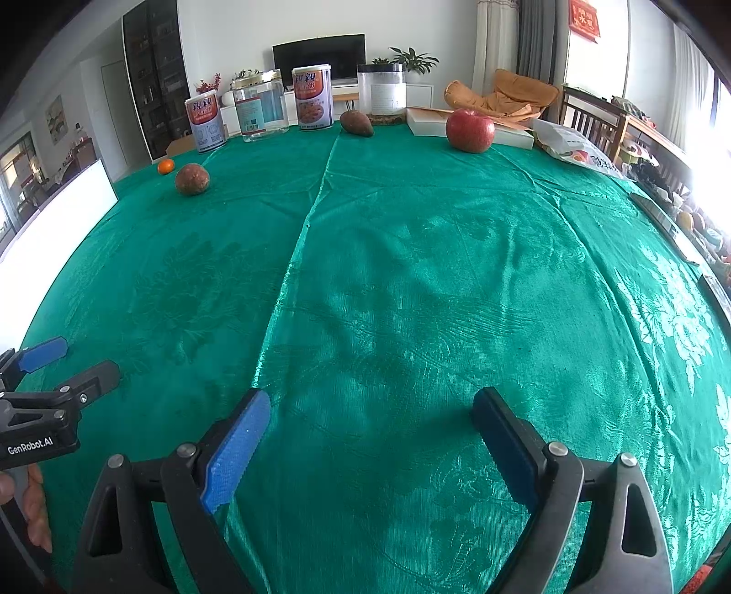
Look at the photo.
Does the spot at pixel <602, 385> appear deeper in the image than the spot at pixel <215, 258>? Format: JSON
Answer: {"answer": false}
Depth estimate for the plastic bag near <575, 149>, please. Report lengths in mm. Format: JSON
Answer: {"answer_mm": 293}
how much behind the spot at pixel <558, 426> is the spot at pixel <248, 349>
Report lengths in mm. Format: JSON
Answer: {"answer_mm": 32}
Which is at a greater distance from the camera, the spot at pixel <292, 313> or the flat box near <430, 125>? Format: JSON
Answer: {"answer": "flat box near <430, 125>"}
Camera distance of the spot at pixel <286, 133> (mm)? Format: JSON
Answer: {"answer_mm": 396}
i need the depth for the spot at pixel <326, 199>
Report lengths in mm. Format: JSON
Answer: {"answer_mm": 224}
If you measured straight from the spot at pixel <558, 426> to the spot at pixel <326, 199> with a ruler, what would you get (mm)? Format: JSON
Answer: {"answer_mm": 229}
